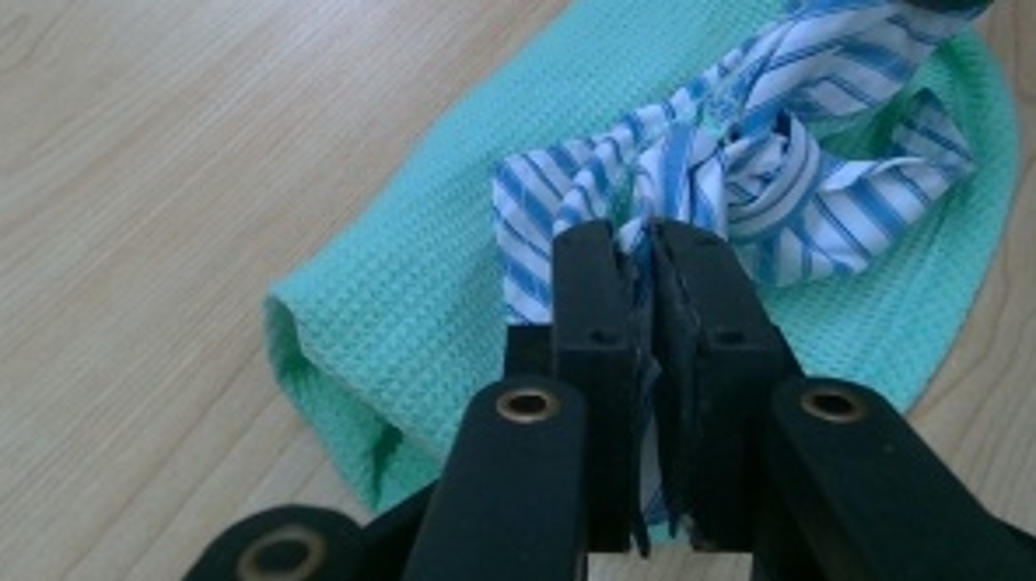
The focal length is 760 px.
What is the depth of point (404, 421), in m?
0.144
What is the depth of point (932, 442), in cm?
15.3
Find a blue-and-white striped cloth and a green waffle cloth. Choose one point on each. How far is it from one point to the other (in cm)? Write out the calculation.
Blue-and-white striped cloth: at (708, 162), depth ≈ 12.6 cm
Green waffle cloth: at (386, 330), depth ≈ 14.9 cm
Gap across the image ≈ 6.6 cm
Depth gap = 14.9 - 12.6 = 2.3 cm
Distance = sqrt(gap across the image^2 + depth gap^2) = sqrt(6.6^2 + 2.3^2) = 7.0 cm
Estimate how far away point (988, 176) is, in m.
0.178
